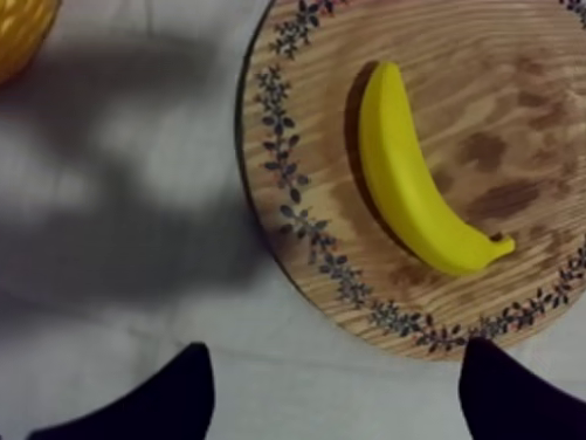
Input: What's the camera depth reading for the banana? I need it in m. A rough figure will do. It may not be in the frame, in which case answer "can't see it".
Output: 0.26 m.
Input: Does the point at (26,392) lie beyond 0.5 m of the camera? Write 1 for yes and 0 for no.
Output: 0
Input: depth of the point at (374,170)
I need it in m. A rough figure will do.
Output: 0.27 m.
